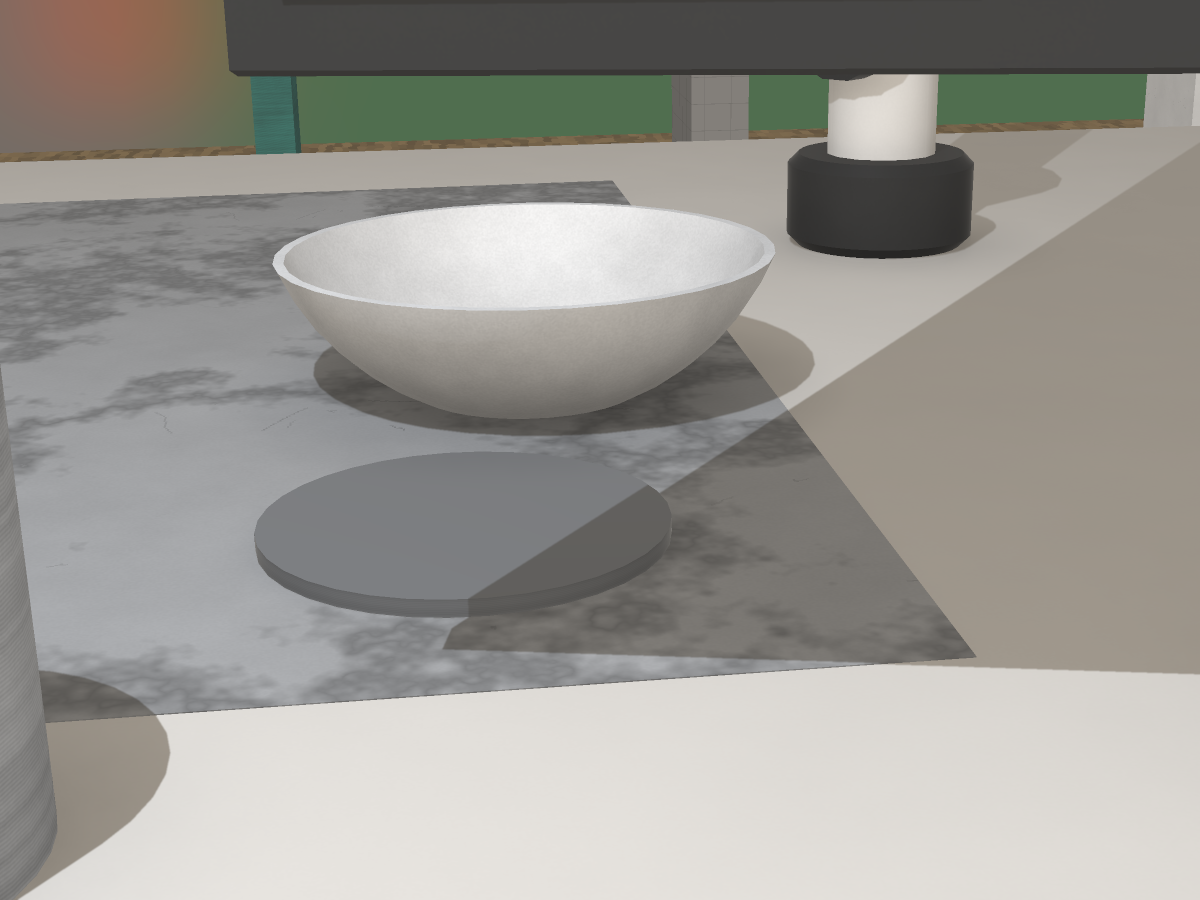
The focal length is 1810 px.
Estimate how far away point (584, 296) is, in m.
0.567
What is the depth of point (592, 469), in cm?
44.2
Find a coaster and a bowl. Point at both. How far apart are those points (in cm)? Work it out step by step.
Coaster: at (463, 534), depth ≈ 40.2 cm
Bowl: at (520, 273), depth ≈ 57.3 cm
Offset across the image ≈ 7.5 cm
Depth offset = 57.3 − 40.2 = 17.1 cm
Straight-line distance = √(offset across the image² + depth offset²) = √(7.5² + 17.1²) = 18.7 cm
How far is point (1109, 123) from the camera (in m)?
5.081
